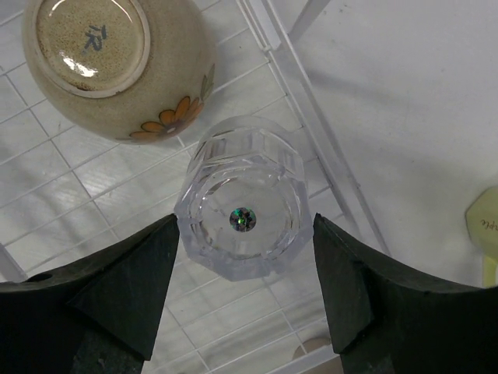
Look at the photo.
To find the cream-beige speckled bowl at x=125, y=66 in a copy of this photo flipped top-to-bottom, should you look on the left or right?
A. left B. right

A

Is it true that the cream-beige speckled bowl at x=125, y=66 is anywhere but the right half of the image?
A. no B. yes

B

